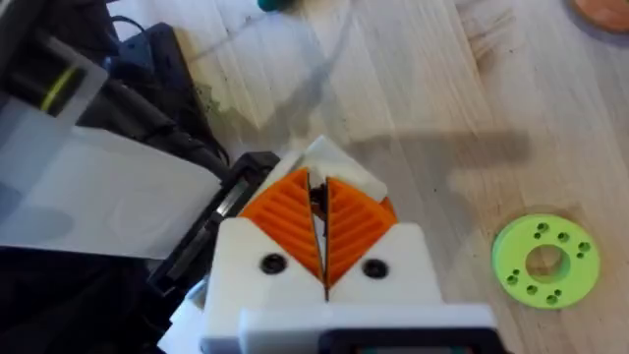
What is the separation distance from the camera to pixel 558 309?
355 millimetres

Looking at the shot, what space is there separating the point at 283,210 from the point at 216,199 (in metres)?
0.058

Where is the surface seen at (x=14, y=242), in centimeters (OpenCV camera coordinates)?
(-12.1, 2.8, 14.2)

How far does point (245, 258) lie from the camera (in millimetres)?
139

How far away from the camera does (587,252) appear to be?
1.077 feet

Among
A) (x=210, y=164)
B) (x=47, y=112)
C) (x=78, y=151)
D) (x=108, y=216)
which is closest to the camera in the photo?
(x=47, y=112)

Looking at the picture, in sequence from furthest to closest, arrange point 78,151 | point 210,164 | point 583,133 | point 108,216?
point 583,133
point 210,164
point 108,216
point 78,151

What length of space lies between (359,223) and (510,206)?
258mm

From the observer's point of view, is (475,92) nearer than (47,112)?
No

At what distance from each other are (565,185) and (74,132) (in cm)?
39.1

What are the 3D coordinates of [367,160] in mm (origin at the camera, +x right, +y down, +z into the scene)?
(51, -12, 382)

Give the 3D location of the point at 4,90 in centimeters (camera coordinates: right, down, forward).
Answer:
(-9.9, -2.6, 11.3)

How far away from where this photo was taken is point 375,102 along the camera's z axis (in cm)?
37.5

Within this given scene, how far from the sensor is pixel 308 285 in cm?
12.4

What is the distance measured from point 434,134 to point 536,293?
7.06 inches

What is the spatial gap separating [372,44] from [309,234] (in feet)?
0.900

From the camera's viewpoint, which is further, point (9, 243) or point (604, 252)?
point (604, 252)

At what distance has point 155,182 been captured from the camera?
0.583 feet

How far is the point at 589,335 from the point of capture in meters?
0.352

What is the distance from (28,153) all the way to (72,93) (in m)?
0.028

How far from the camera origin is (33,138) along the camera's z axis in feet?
0.422

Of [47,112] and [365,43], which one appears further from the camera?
[365,43]

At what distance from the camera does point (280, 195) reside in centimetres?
17.2
